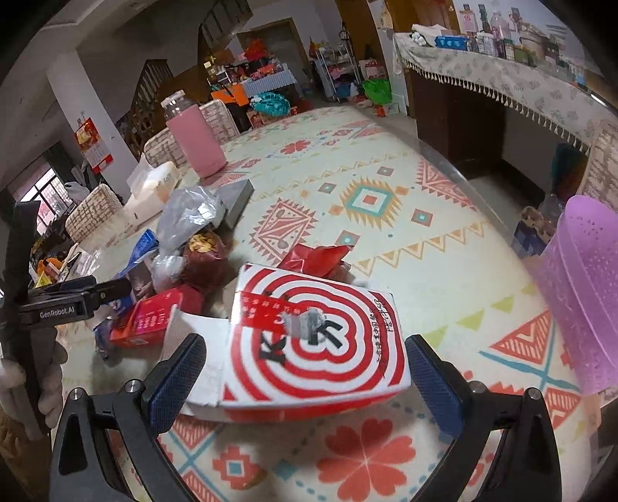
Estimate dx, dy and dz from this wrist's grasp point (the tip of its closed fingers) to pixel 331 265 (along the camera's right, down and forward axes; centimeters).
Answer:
(1.7, -3.8, 2.9)

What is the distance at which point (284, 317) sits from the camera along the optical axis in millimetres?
95

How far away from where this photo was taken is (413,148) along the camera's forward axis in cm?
26.9

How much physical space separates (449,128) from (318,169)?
1.238 meters

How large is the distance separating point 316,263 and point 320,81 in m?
4.259

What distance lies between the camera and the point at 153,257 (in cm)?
22.0

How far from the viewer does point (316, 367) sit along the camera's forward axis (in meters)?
0.085

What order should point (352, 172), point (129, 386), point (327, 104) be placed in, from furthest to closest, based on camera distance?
point (327, 104) → point (352, 172) → point (129, 386)

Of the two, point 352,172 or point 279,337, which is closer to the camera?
point 279,337

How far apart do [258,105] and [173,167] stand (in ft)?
6.841

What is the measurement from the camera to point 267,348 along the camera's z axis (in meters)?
0.086

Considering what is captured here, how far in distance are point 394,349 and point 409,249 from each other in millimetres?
103

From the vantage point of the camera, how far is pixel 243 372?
7.8 cm

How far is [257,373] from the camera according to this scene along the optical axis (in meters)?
0.079

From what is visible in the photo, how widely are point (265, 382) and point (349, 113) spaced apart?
0.525 m

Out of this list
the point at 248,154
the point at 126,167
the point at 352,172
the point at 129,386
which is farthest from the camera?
the point at 126,167

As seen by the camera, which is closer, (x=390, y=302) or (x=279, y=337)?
(x=279, y=337)

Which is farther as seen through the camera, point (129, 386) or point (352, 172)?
point (352, 172)

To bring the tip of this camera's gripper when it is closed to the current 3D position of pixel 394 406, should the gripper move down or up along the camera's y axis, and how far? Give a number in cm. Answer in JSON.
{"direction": "down", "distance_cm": 4.3}

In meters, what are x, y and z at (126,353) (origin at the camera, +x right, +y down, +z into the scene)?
(-0.203, 0.099, 0.200)

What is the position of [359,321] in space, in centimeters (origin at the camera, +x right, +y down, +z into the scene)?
(2.4, 2.4, 10.1)

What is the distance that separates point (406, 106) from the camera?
2.085 meters

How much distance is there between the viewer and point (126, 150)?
2072 millimetres

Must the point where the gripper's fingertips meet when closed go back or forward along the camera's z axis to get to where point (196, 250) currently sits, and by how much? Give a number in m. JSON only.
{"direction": "forward", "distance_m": 0.054}

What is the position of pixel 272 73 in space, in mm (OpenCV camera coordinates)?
(-381, -2248, 2055)

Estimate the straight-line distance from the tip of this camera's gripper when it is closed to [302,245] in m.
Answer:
0.091

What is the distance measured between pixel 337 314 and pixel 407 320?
6.8 centimetres
